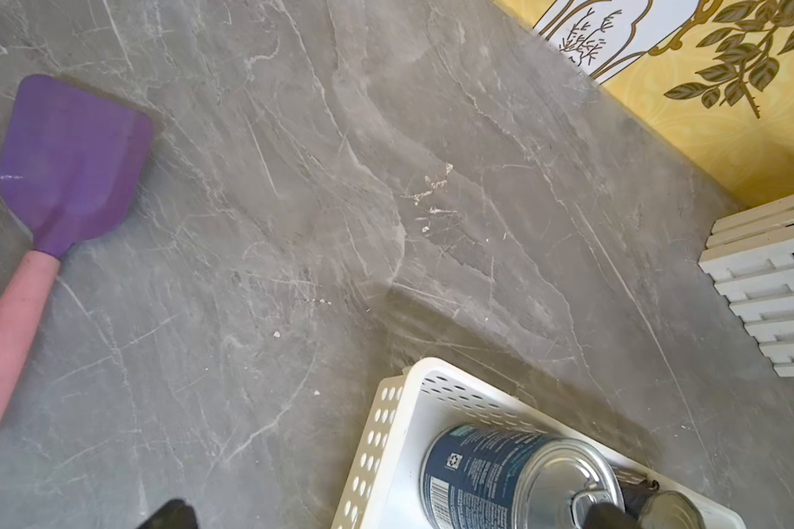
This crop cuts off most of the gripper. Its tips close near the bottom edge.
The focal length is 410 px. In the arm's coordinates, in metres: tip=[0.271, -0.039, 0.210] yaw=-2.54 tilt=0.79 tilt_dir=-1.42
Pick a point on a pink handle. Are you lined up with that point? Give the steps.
Pink handle: pixel (7, 345)
Spot straight below the gripper: (261, 439)
Offset right in the picture ≈ -0.138 m
Offset up in the picture ≈ 0.052 m
Picture right, in the arm's axes = (cos(yaw), sin(yaw)) = (cos(-2.54), sin(-2.54)) = (-0.824, -0.566)
Picture up, in the arm's axes = (-sin(yaw), cos(yaw)) = (0.566, -0.824)
Move = offset right · picture right + offset up · picture up = -0.138 · (-0.824, -0.566) + 0.052 · (0.566, -0.824) = (0.143, 0.035) m
New position = tip + move = (0.271, -0.039) + (0.143, 0.035) = (0.414, -0.004) m
Length of the move = √(0.143² + 0.035²) = 0.147 m
Lined up (within 0.02 m)? 0.147 ≥ 0.02, so no
